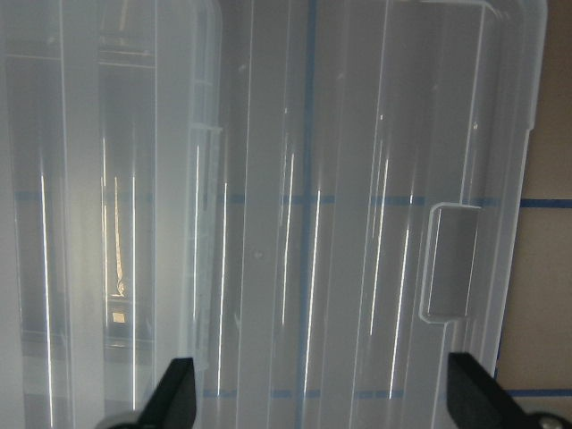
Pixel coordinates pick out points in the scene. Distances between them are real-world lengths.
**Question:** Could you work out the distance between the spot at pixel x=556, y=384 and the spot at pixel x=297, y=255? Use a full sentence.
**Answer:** The direct distance between the spot at pixel x=556, y=384 and the spot at pixel x=297, y=255 works out to 14.5 inches.

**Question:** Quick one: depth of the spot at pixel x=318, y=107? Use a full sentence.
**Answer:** In camera coordinates, the spot at pixel x=318, y=107 has a depth of 17.7 inches.

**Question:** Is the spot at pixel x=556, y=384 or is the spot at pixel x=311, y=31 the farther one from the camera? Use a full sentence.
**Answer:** Seen from the camera, of the spot at pixel x=556, y=384 and the spot at pixel x=311, y=31 the further one is the spot at pixel x=556, y=384.

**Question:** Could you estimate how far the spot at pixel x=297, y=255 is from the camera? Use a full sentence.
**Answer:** Seen from the camera, the spot at pixel x=297, y=255 lies at a depth of 18.8 inches.

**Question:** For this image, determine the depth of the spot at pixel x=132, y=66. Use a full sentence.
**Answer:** From the look of it, the spot at pixel x=132, y=66 is 17.0 inches from the camera.

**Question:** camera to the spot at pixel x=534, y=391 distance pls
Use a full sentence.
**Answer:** From the viewpoint of this photo, the spot at pixel x=534, y=391 is 20.4 inches away.

